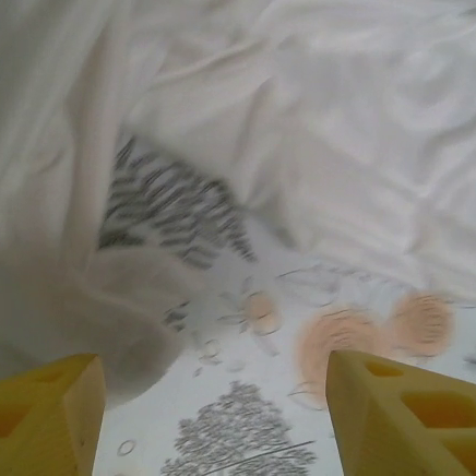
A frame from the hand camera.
Q1. From the tips of the fingers, how far forward along the approach axis is the white t-shirt seen at (x=379, y=138)?
A. 7.6 centimetres B. 17.0 centimetres C. 11.3 centimetres
A1. C

Q2. how far should the hand go to the side and up or down to be in front of the white t-shirt seen at (x=379, y=138)
A. 7.3 centimetres right; 2.1 centimetres up B. 7.3 centimetres right; 2.1 centimetres down C. 7.3 centimetres left; 2.1 centimetres up D. 7.3 centimetres left; 2.1 centimetres down
A2. A

